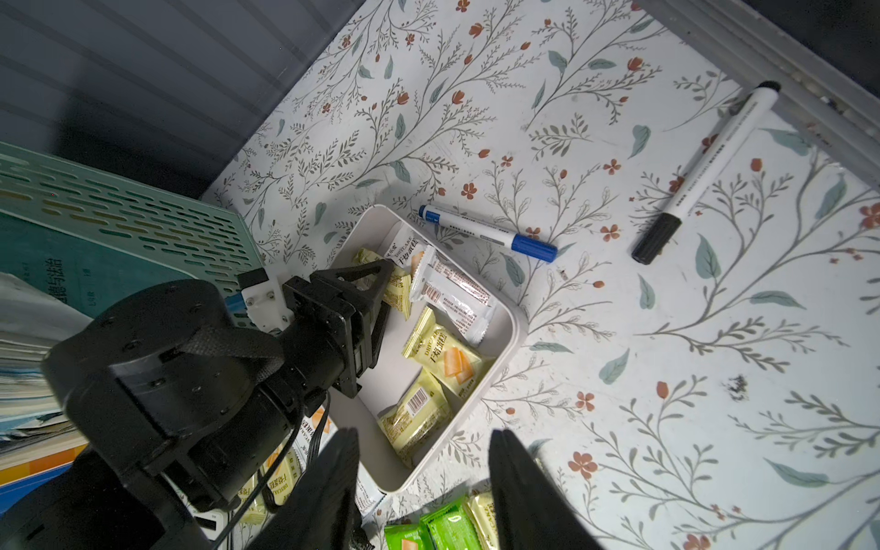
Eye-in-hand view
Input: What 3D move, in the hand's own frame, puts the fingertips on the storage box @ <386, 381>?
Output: left 4.6 cm, then down 16.2 cm, then forward 18.5 cm
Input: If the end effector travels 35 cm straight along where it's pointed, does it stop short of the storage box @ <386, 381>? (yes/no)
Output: no
